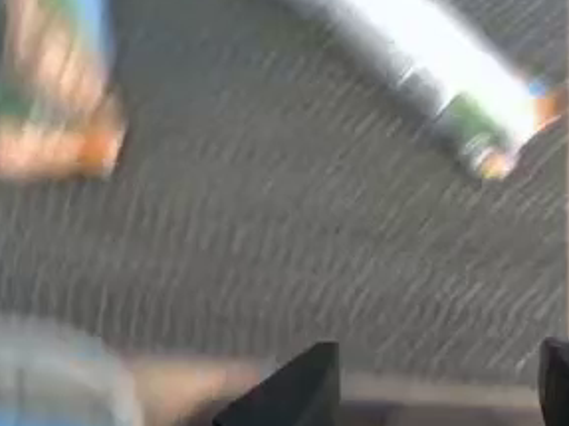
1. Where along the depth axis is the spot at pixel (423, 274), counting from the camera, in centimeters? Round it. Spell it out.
Twenty-four centimetres
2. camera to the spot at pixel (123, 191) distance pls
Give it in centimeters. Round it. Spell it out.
Twenty-four centimetres
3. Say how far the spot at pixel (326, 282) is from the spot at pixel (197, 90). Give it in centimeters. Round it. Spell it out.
Nine centimetres
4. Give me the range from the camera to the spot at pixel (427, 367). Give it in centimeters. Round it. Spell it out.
Twenty-three centimetres
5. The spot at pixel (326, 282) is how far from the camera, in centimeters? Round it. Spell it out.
Twenty-four centimetres
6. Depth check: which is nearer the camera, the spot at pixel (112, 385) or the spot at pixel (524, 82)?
The spot at pixel (112, 385)
